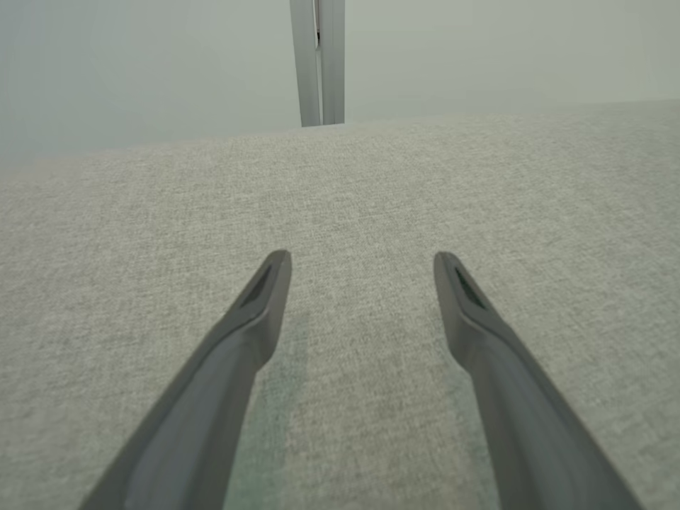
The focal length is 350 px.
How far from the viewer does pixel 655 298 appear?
120mm

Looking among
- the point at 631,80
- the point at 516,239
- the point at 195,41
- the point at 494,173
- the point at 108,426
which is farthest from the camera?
the point at 631,80

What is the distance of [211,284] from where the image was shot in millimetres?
131

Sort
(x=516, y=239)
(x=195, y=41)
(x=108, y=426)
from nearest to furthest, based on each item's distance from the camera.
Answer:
(x=108, y=426) → (x=516, y=239) → (x=195, y=41)

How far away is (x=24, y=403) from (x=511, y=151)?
10.02 inches

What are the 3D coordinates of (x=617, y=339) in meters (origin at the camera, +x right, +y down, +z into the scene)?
(0.091, 0.028, 0.109)

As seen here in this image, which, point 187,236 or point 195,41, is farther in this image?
point 195,41

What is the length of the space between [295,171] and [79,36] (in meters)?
0.45

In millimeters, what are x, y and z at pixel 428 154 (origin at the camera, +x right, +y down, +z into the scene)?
(56, -64, 214)

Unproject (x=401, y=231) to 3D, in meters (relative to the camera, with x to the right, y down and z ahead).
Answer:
(0.028, -0.011, 0.153)

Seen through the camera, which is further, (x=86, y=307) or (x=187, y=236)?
(x=187, y=236)

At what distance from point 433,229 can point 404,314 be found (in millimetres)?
50

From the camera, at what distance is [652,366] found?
10.1cm

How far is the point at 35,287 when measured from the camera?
13.3 cm

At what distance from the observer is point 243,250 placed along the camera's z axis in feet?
0.48

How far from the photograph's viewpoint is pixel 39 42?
16.46 inches

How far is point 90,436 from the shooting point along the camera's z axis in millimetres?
93

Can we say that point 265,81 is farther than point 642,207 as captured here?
Yes

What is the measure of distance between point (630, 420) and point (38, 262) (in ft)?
0.71

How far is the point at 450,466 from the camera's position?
0.09 m

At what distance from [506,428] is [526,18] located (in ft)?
2.35

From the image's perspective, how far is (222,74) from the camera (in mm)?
500

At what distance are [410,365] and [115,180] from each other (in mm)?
191
